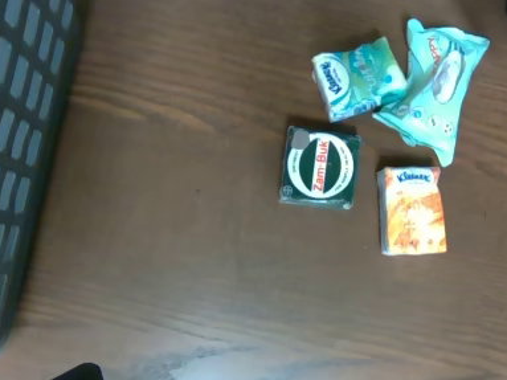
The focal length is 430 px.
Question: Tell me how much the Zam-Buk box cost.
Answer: Can't tell from the photo.

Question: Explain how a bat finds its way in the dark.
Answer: Many bats use echolocation, making calls and listening for the echoes.

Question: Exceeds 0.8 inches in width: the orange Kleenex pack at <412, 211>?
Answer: yes

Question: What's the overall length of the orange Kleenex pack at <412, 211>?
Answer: 2.9 inches

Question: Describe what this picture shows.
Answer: A few small packaged items sit on a brown wooden surface, with part of a dark slotted basket at the left edge.

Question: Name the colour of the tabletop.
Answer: Brown.

